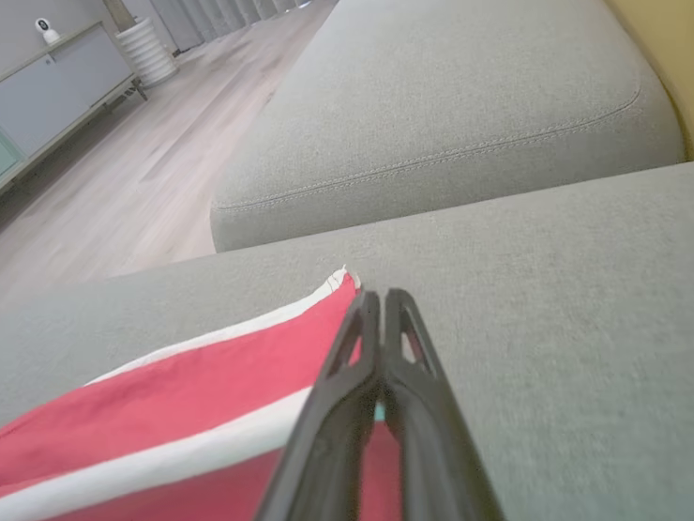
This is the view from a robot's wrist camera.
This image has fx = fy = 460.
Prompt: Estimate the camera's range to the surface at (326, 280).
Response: 0.326 meters

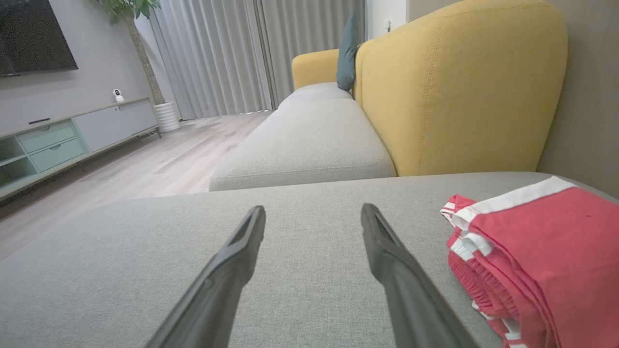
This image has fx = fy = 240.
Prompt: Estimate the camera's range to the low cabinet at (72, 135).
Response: 1.910 meters

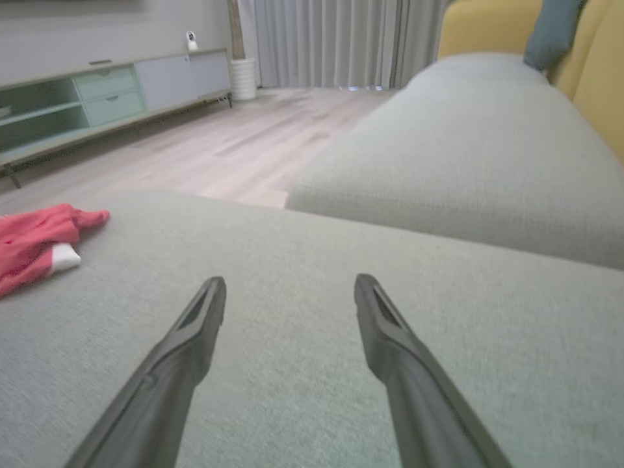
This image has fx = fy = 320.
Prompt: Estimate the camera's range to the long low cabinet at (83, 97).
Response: 1.840 meters

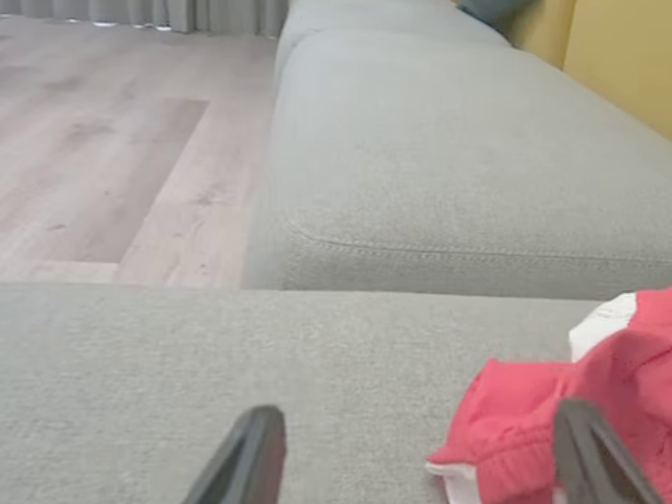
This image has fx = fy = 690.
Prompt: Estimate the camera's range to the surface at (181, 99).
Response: 2.381 meters

